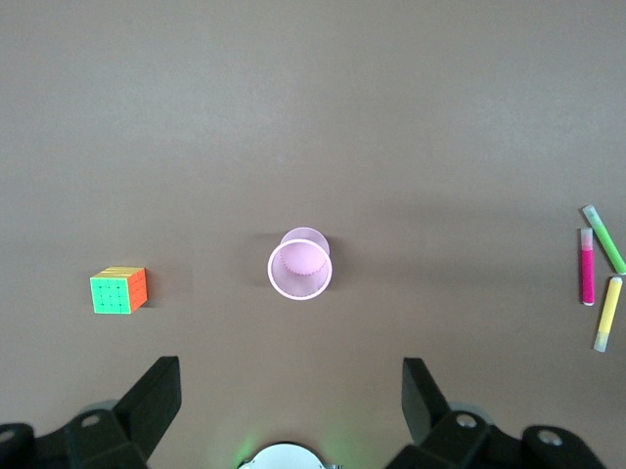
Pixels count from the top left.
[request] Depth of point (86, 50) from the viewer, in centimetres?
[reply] about 58 cm
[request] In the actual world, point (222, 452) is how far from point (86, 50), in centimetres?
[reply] about 74 cm
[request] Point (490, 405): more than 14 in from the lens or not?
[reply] yes
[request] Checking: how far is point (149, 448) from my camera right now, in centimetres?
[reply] about 12 cm
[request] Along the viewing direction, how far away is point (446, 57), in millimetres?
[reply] about 557 mm
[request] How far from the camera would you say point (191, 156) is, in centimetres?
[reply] about 60 cm
